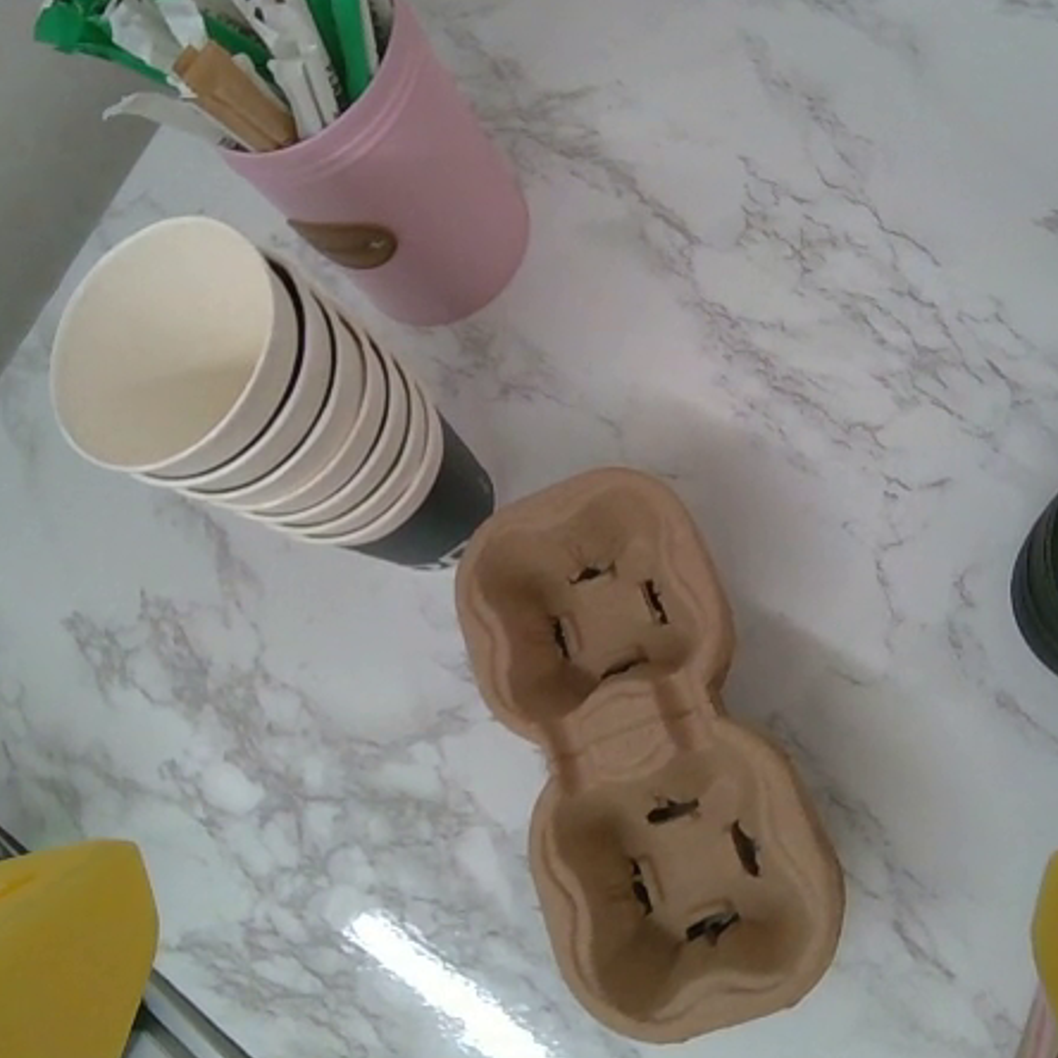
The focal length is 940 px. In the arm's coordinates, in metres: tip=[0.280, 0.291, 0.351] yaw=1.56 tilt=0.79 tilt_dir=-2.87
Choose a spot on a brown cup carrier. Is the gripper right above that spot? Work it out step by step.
Brown cup carrier: pixel (687, 873)
Going straight down, the gripper lands at: (794, 855)
Gap right in the picture ~ -0.046 m
Gap up in the picture ~ -0.007 m
Picture right, in the arm's axes = (cos(yaw), sin(yaw)) = (cos(1.56), sin(1.56)) = (0.011, 1.000)
Picture up, in the arm's axes = (-sin(yaw), cos(yaw)) = (-1.000, 0.011)
Move = gap right * picture right + gap up * picture up = -0.046 * (0.011, 1.000) + (-0.007) * (-1.000, 0.011) = (0.006, -0.046) m
New position = tip + move = (0.280, 0.291) + (0.006, -0.046) = (0.286, 0.245) m
Length of the move = sqrt(0.006**2 + (-0.046)**2) = 0.046 m
Lined up (within 0.02 m)? 0.046 >= 0.02, so no
